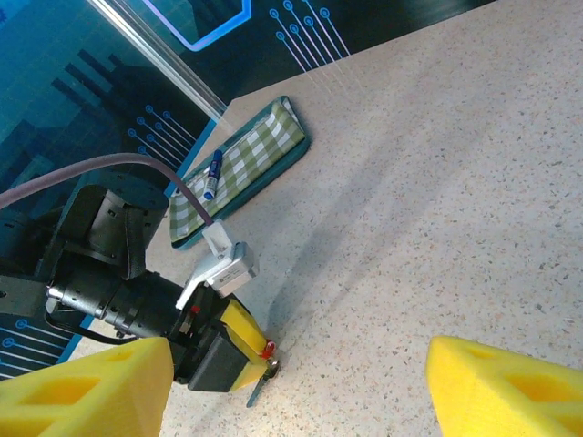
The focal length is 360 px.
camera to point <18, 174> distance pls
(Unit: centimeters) The camera is 67.0 cm from point <18, 174>.
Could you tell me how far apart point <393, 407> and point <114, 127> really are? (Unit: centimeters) Looks like 78.5 cm.
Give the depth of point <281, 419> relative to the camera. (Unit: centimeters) Estimated at 32.4 cm.
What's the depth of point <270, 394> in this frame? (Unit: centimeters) Its depth is about 34.5 cm.
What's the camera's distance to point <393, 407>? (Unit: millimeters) That's 270 mm.
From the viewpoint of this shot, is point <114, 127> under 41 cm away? no
